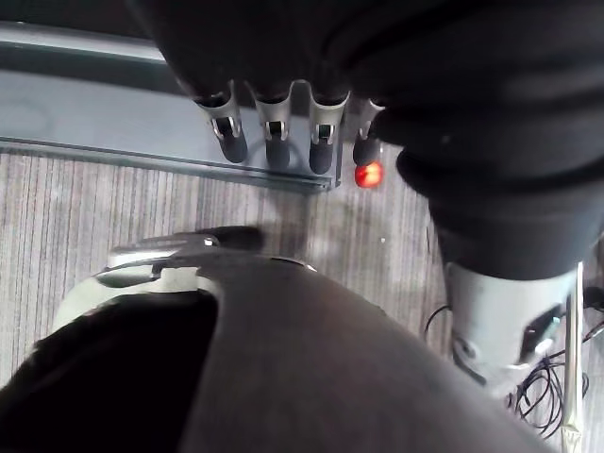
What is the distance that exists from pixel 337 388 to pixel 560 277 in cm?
6.8

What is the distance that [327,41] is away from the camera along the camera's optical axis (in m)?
0.064

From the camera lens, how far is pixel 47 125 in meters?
0.447

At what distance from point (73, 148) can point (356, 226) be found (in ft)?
1.763

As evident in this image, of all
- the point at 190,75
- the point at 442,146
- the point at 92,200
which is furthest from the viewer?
the point at 92,200

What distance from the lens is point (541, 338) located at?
8.6cm

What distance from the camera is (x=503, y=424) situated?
3.17 inches

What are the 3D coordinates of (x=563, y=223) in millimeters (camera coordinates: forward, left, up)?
(63, -55, 3)

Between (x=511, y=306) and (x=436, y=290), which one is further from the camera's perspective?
(x=436, y=290)

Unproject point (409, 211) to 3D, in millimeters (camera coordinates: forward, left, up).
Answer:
(672, -232, 55)

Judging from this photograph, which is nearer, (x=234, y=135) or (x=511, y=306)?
(x=511, y=306)

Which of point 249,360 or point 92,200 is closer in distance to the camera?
point 249,360

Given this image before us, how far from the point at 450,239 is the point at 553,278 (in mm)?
26

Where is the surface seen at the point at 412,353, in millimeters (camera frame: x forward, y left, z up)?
(100, -36, -41)

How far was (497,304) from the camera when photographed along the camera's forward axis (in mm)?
84

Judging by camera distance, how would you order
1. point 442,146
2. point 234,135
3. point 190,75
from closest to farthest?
point 442,146 < point 190,75 < point 234,135

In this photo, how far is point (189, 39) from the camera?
0.242 ft

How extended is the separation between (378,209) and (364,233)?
0.066 metres

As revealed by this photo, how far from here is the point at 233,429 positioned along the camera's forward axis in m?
0.078

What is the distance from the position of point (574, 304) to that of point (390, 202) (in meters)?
0.414

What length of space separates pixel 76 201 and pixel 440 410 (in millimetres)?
695

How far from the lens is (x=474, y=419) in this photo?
0.078 metres

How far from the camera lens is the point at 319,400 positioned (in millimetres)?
84
